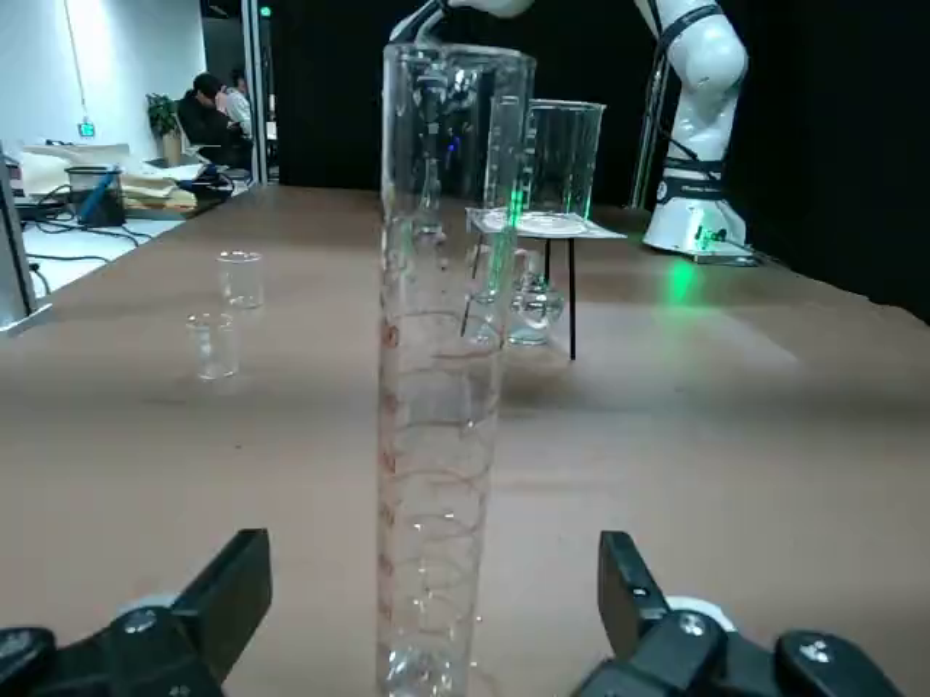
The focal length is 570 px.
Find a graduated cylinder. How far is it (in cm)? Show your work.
Pixel: (441, 363)
Edge pixels: (380, 347), (503, 350)
Apparent size = √((503 - 380)² + (350 - 347)²) = 123 px
True size ≈ 3.1 cm
Depth = focal length · true size / apparent size = 570 · 3.1 / 123 = 14.4 cm
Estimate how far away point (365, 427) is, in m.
0.434
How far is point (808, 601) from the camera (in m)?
0.301
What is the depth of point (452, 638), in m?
0.172
